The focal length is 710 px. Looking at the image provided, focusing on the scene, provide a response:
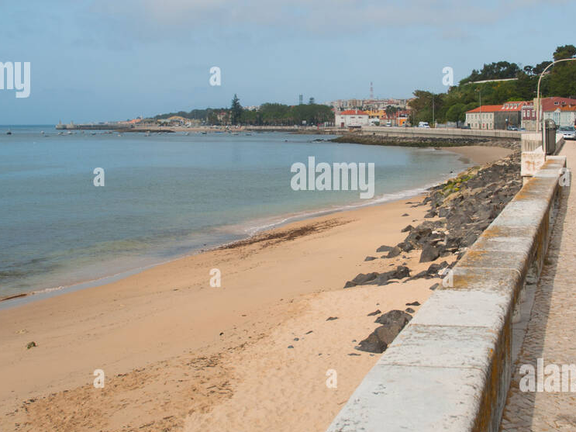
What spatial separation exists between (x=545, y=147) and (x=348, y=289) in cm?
1377

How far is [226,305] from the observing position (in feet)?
42.8

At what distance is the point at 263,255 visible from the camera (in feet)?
63.2

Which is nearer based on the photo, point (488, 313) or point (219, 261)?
point (488, 313)

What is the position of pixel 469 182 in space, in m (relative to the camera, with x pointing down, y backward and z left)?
(-1.48, -31.13, -8.08)

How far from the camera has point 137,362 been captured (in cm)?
1002

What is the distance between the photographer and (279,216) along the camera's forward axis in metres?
31.4

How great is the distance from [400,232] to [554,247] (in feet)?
38.3

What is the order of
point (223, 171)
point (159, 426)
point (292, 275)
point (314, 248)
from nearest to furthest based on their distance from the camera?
point (159, 426)
point (292, 275)
point (314, 248)
point (223, 171)

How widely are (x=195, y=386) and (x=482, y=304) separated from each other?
4.62m

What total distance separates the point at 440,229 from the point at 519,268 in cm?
1314

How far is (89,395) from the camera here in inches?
342

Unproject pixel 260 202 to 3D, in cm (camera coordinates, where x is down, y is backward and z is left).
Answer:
(-74, -3779, 142)

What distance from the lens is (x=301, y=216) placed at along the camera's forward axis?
3068cm

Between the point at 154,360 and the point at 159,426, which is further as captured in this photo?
the point at 154,360

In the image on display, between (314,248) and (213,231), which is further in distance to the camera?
(213,231)

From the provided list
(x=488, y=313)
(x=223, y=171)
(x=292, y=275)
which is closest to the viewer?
(x=488, y=313)

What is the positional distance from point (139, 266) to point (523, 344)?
1621 centimetres

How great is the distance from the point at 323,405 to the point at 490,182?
22980 millimetres

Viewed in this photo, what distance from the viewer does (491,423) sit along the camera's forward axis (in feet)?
10.9

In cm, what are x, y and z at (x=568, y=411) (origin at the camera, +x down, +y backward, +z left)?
(109, -386, -156)

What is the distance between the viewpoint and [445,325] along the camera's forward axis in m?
4.10

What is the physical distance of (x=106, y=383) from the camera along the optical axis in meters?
9.10
